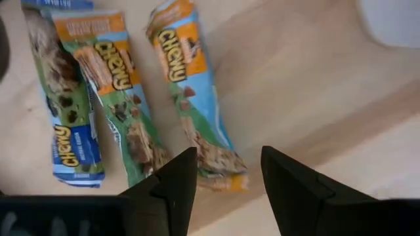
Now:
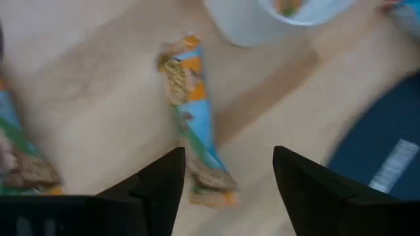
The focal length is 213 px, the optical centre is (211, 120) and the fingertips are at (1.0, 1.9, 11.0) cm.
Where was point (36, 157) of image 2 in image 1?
[164, 149]
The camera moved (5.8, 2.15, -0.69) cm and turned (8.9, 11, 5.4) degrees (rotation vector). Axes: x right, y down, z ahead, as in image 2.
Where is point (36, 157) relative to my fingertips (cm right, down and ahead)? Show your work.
In image 1: (164, 149)
Lens distortion: small
With the camera's turn undone = (164, 149) rotated by (-8.9, -11, -5.4) degrees = (121, 194)
Shift in x = 121 - 36 = 85 px
Pixels from centre = 121 - 211 = -90 px
Depth = (focal length * move right - pixels from centre * move ahead) / shift = (213 * 5.8 - (-90) * (-0.69)) / 85 = (1235.4 - 62.1) / 85 = 1173.3 / 85 = 13.8 cm
Right of the camera: about -11.5 cm
Down from the camera: about 2.5 cm
From the fingertips = (right, down, depth) - fingertips = (-11.5, 2.5, 13.8) - (1.0, 1.9, 11.0) = (-12.5, 0.6, 2.8) cm
Between the fingers? no
